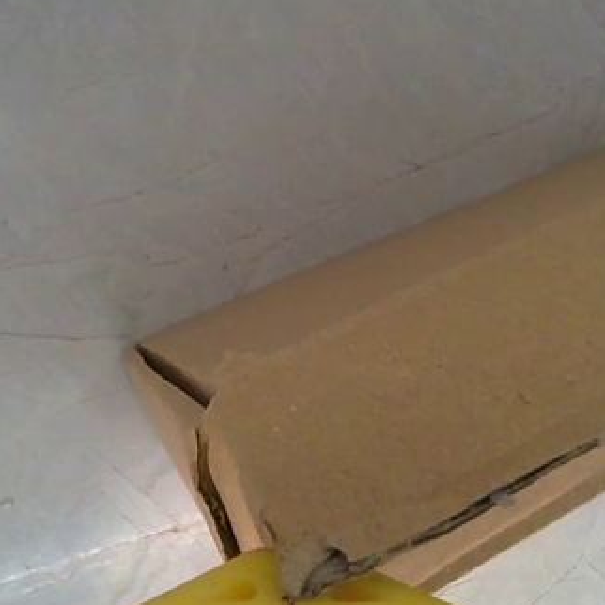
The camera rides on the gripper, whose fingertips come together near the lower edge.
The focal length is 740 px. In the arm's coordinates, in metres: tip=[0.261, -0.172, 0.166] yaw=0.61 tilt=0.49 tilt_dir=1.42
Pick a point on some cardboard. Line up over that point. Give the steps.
Cardboard: at (416, 399)
Spot straight below the gripper: (126, 381)
Gap right in the image ≈ 0.014 m
Gap up in the image ≈ 0.025 m (measured in the arm's xy plane; from this camera angle, the point appears below the landing spot)
Image right, in the arm's axes = (cos(yaw), sin(yaw)) = (cos(0.61), sin(0.61)) = (0.820, 0.573)
Image up, in the arm's axes = (-sin(yaw), cos(yaw)) = (-0.573, 0.820)
Move = gap right × image right + gap up × image up = 0.014 × (0.820, 0.573) + 0.025 × (-0.573, 0.820) = (-0.003, 0.029) m
Goal = tip + move = (0.261, -0.172) + (-0.003, 0.029) = (0.258, -0.143) m
Length of the move = √((-0.003)² + 0.029²) = 0.029 m
Lined up before the move (within 0.02 m)? 0.029 ≥ 0.02, so no
